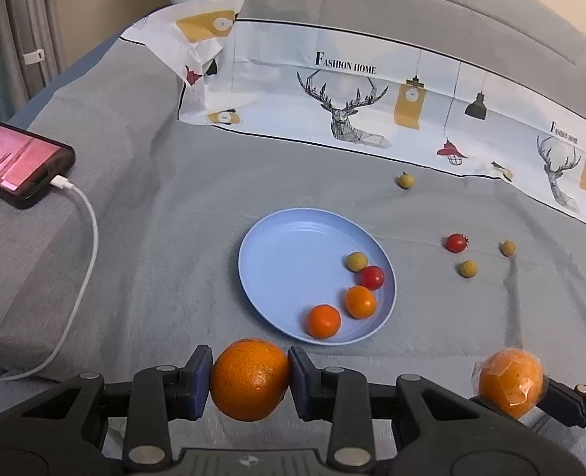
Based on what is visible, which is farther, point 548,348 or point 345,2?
point 345,2

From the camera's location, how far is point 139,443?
56mm

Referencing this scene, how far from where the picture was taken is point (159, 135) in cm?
43.7

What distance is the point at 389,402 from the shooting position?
90 mm

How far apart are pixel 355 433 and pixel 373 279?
363mm

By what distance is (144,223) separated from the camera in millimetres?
414

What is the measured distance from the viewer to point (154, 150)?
42.7 cm

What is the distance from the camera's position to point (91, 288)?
0.917 feet

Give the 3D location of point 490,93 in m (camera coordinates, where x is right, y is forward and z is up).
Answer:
(0.454, 0.656, 0.333)

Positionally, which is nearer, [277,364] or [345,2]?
[277,364]

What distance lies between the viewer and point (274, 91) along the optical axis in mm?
686

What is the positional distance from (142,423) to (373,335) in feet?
1.180

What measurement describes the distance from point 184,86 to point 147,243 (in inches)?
10.96

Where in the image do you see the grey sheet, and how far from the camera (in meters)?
(149, 236), 0.416 meters

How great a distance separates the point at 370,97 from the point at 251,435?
66.3 cm

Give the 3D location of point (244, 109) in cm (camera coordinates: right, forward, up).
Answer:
(-9.0, 64.5, 25.1)

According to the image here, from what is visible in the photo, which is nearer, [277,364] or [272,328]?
[277,364]

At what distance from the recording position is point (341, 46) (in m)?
0.625

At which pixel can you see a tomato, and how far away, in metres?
(456, 243), 0.502 metres
